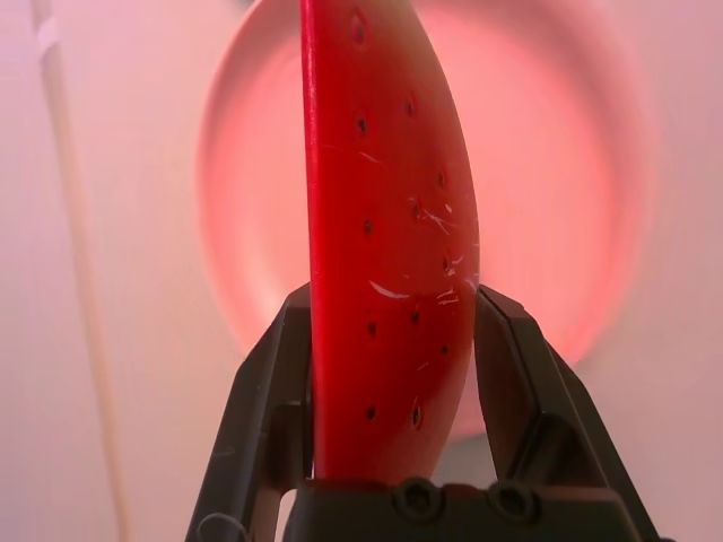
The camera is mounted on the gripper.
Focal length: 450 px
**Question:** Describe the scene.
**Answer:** A dark gripper holds a glossy red wedge that looks like a toy slice of watermelon. Behind it, out of focus, a round pink plate rests on a pale surface. A thin light-colored line runs down the left side.

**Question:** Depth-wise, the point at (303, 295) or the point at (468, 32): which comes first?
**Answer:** The point at (303, 295).

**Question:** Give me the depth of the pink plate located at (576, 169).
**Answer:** 144 mm.

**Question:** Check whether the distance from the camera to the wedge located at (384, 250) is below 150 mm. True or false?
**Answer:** True.

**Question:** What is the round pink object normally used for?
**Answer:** It looks like a plate, which is normally used for serving or holding food.

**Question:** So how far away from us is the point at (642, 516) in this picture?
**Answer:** 64 mm.

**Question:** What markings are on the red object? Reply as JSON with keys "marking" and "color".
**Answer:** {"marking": "small seed-like spots", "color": "dark"}

